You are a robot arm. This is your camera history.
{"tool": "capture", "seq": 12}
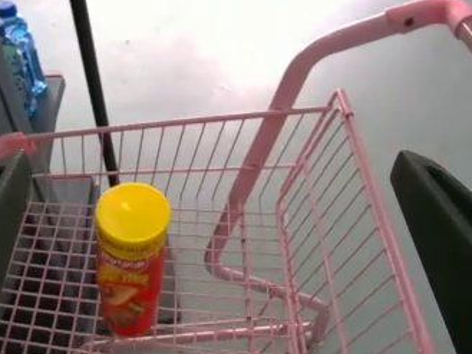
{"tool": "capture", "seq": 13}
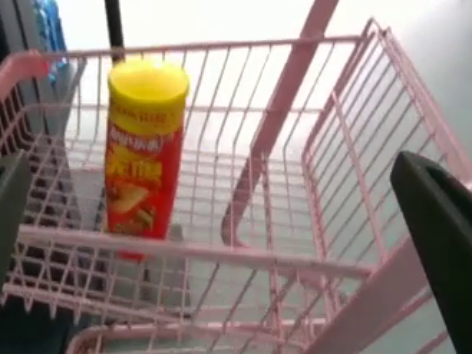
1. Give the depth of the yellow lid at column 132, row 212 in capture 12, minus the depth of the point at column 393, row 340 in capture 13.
-72.7 cm
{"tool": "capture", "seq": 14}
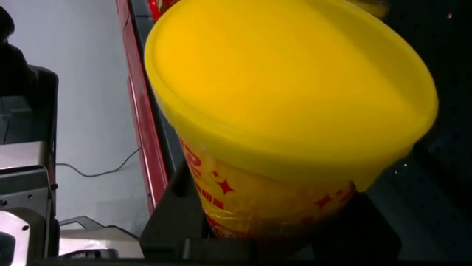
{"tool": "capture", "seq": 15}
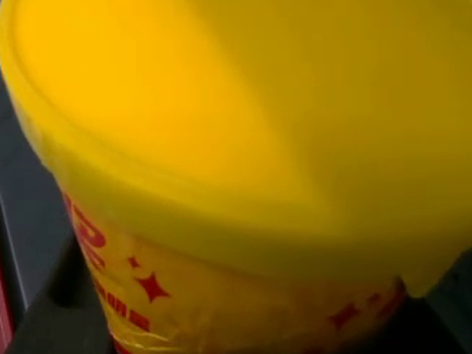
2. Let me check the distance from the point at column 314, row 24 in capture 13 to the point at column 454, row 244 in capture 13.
52.2 cm
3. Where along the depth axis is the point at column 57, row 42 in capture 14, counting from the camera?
156.7 cm
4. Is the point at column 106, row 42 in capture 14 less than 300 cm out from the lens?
Yes
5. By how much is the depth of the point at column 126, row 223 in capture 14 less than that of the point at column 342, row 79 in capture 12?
77.3 cm
